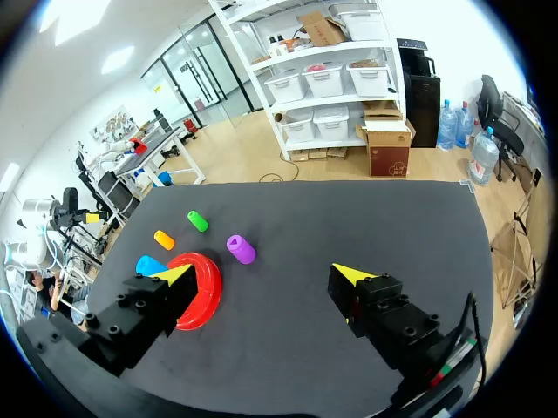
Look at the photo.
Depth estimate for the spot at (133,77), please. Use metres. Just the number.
2.980
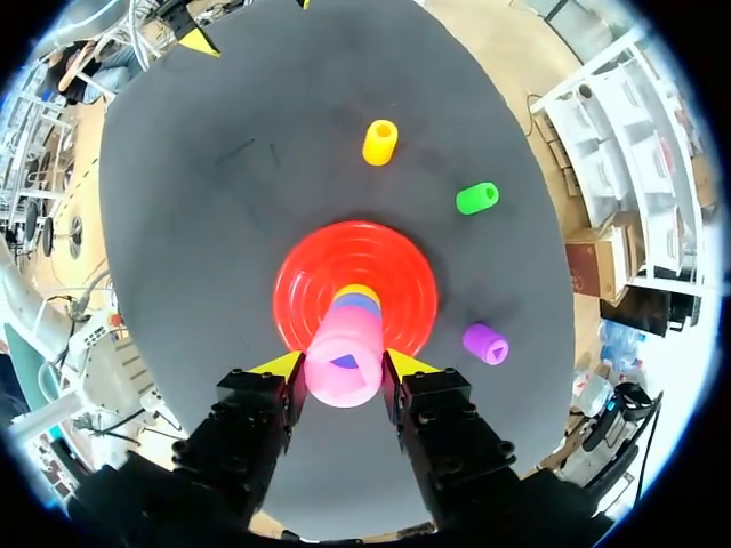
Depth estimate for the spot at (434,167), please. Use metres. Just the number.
0.243
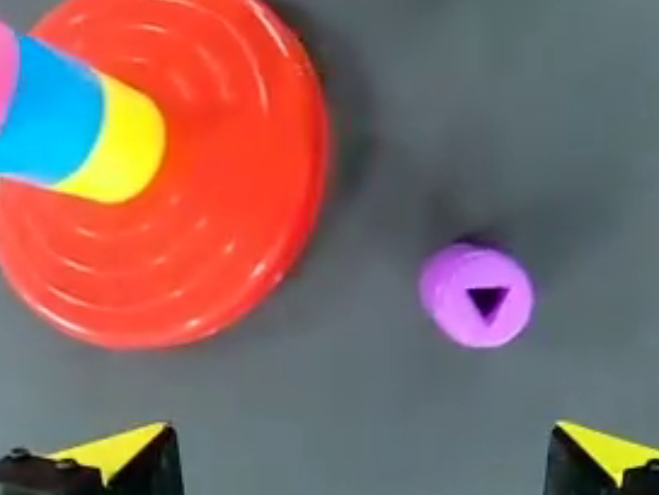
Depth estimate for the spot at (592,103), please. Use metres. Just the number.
0.201
